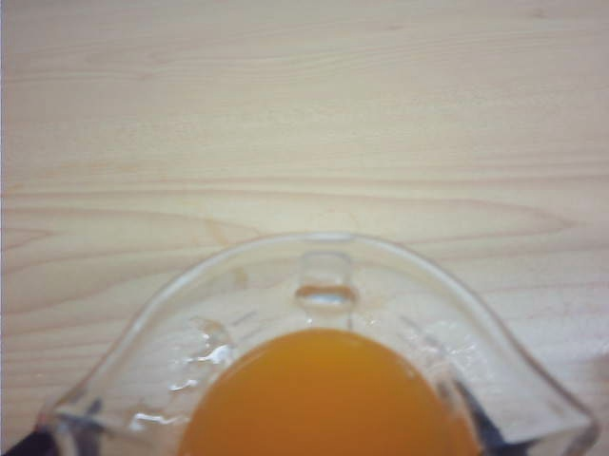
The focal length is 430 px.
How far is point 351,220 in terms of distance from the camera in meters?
0.168

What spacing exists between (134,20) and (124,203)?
9.52 inches

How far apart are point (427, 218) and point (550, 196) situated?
0.048 meters

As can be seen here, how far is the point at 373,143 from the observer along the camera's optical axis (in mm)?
203

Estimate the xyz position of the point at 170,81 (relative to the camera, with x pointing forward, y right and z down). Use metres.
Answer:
(0.271, -0.087, -0.091)

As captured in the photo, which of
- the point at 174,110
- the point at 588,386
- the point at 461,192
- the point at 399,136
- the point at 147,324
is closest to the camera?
the point at 588,386

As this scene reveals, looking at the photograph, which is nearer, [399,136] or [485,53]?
[399,136]

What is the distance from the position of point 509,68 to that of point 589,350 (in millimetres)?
172

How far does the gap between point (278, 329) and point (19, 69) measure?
29.5 cm

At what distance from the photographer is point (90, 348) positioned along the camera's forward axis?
0.452 feet

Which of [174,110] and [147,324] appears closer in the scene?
[147,324]

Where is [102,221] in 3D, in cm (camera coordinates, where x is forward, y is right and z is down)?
(18.1, -8.7, -0.2)

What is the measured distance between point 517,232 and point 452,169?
1.61 inches

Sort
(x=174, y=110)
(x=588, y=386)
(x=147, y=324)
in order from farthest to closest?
(x=174, y=110) → (x=147, y=324) → (x=588, y=386)

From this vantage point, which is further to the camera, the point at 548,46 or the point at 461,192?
the point at 548,46

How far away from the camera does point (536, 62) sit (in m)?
0.242

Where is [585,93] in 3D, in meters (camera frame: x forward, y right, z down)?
(0.216, 0.137, -0.066)

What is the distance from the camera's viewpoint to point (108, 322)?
14.4 cm

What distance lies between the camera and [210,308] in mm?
148

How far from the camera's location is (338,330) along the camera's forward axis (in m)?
0.143

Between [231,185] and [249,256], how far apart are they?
44 mm

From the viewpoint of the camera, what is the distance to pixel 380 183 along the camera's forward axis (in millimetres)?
182

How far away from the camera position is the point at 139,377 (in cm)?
13.4
